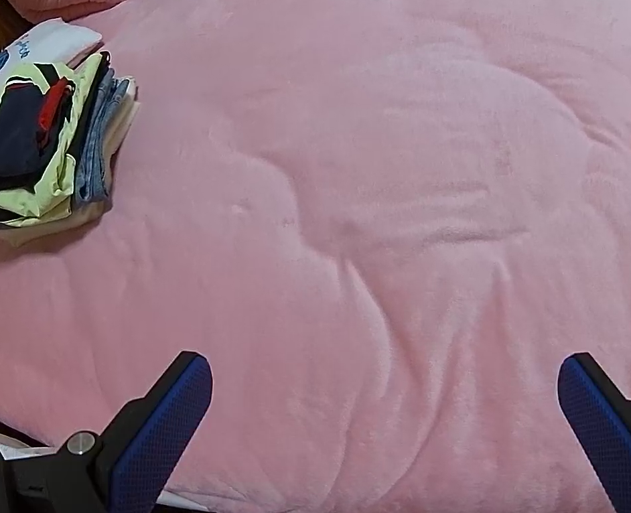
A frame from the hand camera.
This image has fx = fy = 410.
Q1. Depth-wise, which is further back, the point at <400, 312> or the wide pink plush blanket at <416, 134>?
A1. The wide pink plush blanket at <416, 134>.

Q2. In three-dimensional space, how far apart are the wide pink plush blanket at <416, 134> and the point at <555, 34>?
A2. 28.4 cm.

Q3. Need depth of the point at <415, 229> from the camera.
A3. 41.3 cm.

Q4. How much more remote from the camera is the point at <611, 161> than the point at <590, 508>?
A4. 10.4 cm.

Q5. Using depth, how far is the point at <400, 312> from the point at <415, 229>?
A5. 8.8 cm.

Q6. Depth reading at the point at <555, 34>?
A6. 45.6 cm.

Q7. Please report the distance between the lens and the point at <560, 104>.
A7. 41.6 cm.

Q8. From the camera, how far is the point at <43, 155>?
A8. 48.5 cm.

